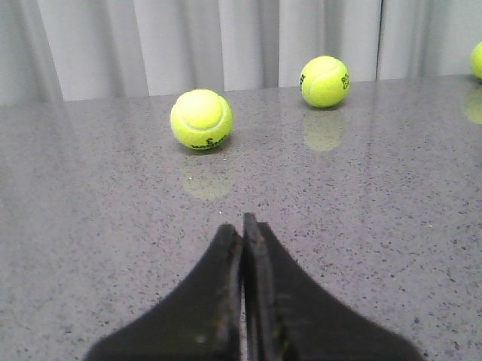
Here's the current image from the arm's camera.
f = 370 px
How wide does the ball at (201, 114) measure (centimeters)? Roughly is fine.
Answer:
7
